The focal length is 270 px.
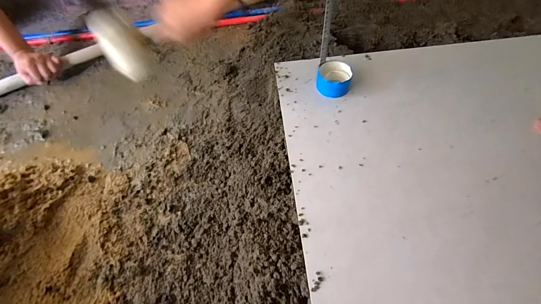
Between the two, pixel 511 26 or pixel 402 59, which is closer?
pixel 402 59

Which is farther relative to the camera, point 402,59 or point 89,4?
point 89,4

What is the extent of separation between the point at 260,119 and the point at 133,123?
340mm

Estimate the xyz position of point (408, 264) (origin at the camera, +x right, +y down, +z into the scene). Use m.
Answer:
(0.213, 0.174, 0.419)

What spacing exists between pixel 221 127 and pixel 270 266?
0.368 metres

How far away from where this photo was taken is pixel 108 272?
51.2 centimetres

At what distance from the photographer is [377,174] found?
503mm

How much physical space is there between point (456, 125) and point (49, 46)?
1182mm

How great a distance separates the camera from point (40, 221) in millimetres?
546

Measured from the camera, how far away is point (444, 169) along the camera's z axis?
0.501 metres

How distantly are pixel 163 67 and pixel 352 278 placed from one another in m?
0.762

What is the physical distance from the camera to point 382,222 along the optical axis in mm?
452

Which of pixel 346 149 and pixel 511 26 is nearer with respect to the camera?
pixel 346 149

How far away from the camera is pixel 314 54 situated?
0.691m

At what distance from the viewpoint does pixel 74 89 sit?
781 millimetres

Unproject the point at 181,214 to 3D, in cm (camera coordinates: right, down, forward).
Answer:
(-18.8, 13.1, 57.3)

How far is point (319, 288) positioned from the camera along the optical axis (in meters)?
0.407

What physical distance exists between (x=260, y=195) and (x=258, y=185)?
34 mm

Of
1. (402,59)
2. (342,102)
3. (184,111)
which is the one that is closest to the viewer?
(342,102)

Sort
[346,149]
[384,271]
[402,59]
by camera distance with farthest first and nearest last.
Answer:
[402,59] → [346,149] → [384,271]

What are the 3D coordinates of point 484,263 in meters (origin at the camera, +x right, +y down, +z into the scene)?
(0.327, 0.170, 0.414)

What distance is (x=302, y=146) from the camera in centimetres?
54.3

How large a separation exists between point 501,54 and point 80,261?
102.3cm
